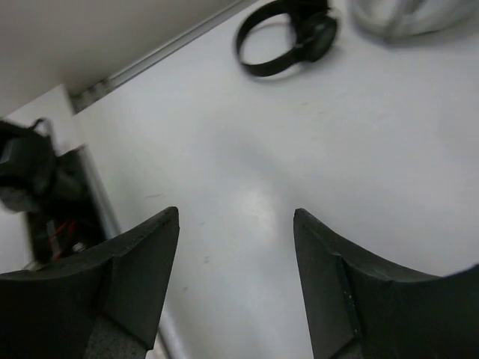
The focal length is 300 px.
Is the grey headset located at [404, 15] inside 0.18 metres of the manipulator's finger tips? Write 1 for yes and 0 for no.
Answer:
0
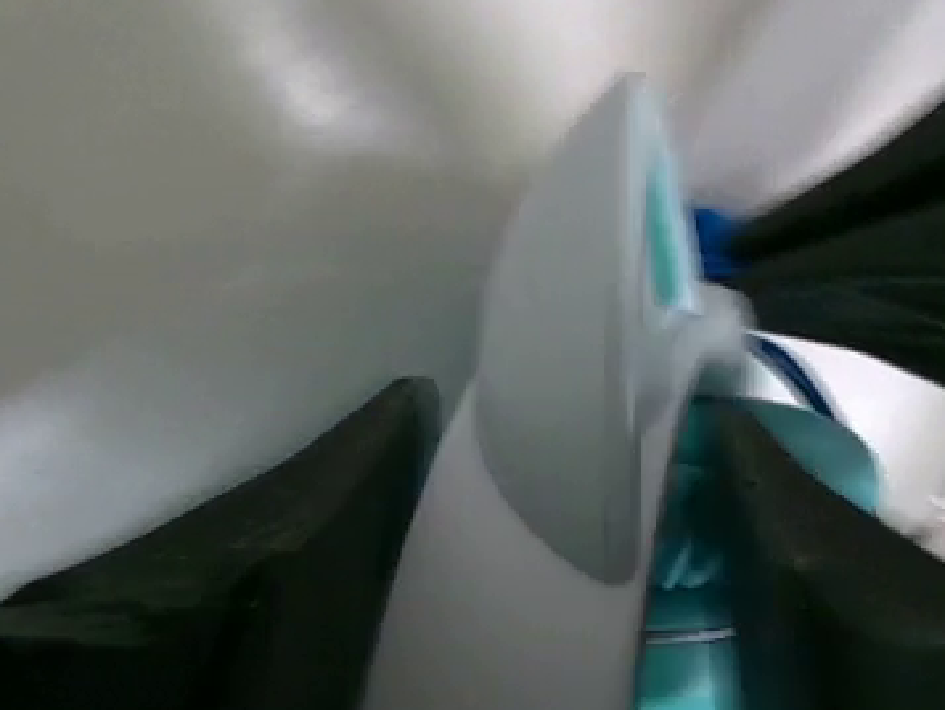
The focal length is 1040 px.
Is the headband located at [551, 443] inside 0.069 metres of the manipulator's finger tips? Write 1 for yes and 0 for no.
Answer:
1
